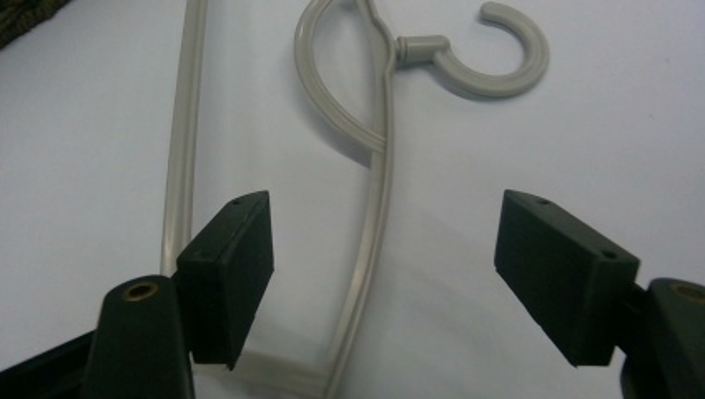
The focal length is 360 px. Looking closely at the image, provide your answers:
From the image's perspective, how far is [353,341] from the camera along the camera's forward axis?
14.7 centimetres

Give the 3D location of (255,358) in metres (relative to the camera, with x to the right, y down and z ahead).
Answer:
(-0.039, 0.065, 0.147)

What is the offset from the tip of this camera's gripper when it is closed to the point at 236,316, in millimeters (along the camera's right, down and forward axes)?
(-32, 17, -39)

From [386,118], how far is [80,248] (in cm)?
16.1

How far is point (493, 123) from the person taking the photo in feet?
0.594

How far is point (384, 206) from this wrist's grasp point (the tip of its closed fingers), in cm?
5.6

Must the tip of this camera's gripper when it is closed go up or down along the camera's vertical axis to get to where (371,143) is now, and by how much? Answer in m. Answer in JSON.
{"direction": "up", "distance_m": 0.034}

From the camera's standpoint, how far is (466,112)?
0.605 ft

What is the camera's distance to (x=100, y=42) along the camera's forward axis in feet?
0.721

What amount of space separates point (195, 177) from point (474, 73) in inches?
6.03

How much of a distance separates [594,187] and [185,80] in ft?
0.718

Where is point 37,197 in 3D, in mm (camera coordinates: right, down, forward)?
(-160, -1, 183)

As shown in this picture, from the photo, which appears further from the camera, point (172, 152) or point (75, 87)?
point (75, 87)

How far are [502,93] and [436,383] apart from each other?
141mm

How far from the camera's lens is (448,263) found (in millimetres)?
157

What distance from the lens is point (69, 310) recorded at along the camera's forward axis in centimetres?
16.1

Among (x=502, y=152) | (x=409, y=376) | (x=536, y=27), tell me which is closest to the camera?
(x=409, y=376)

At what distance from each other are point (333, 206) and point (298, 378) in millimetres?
74

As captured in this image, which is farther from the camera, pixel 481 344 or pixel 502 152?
pixel 502 152

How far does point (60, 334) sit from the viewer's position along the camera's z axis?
0.157m

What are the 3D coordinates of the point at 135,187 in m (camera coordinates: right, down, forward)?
(-0.109, -0.006, 0.181)

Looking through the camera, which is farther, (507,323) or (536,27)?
(536,27)

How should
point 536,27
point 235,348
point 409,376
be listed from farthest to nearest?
point 536,27 → point 409,376 → point 235,348

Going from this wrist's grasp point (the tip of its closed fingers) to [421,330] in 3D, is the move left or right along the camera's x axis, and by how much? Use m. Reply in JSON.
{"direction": "right", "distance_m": 0.020}

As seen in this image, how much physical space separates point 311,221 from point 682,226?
162mm

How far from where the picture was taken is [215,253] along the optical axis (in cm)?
7.0

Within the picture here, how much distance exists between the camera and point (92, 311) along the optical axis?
0.160m
